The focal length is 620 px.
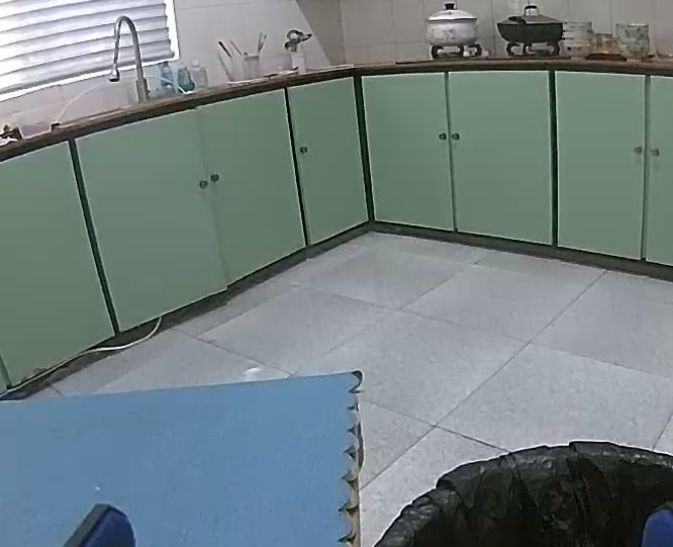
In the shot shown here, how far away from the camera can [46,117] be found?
6.904 ft

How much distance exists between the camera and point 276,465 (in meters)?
0.539

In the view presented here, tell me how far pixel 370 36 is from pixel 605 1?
1.248 meters

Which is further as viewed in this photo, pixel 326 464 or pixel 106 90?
pixel 106 90

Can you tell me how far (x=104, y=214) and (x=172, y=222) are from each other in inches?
10.26

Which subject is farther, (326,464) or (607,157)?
(607,157)

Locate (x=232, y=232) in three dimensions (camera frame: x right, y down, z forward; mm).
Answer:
(-380, -155, 2262)

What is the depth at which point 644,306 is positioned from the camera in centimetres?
179.1

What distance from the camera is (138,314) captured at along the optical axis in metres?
2.025

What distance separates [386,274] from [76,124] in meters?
1.230

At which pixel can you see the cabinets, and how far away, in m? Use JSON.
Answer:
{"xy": [199, 207], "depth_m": 2.131}

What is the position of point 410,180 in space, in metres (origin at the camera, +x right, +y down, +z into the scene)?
(0.308, -0.395, 2.597)

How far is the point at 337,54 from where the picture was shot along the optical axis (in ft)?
10.277

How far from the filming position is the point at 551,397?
4.682ft

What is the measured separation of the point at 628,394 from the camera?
4.513 ft

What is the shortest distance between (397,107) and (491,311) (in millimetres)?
1038

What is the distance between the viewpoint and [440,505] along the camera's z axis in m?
0.446

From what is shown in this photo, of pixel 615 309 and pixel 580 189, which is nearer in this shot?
pixel 615 309
